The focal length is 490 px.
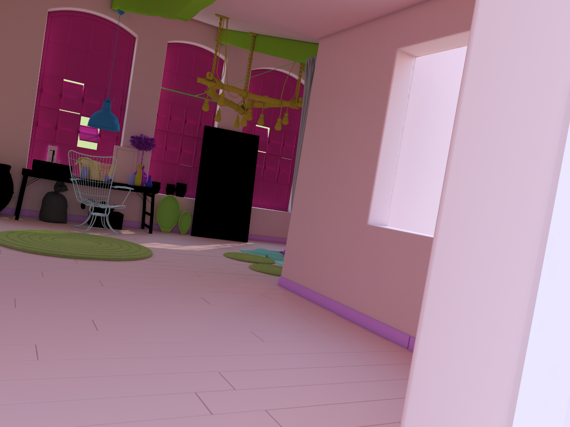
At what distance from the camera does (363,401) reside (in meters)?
2.77

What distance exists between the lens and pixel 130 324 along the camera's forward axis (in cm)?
347

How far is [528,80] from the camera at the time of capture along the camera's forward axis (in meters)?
0.86

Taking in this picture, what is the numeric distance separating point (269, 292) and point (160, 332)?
2.09m

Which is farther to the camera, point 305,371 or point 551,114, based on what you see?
point 305,371

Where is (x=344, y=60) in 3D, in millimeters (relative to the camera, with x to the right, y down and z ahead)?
(637, -1687, 5254)

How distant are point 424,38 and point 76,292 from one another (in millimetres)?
3650

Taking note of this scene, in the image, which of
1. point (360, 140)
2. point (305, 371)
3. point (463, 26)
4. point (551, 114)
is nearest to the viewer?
point (551, 114)

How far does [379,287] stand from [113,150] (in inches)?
252

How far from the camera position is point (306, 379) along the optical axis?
9.73 feet

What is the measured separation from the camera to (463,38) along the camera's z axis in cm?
400

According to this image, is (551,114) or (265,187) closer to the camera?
(551,114)

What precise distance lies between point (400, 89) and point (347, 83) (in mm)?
723

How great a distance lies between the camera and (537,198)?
82 centimetres

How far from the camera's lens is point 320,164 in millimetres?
5430

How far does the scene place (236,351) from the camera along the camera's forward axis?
3268mm

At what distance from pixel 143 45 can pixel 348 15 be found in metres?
5.44

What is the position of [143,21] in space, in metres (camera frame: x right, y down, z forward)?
(-2.59, -3.62, 9.06)

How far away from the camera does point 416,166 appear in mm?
4941

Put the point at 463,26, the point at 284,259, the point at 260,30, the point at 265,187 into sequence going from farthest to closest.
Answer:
the point at 265,187 → the point at 260,30 → the point at 284,259 → the point at 463,26

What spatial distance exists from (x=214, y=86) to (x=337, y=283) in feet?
11.0

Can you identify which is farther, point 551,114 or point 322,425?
point 322,425

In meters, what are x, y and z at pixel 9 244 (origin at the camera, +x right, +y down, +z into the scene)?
(-3.06, 0.29, 5.49)
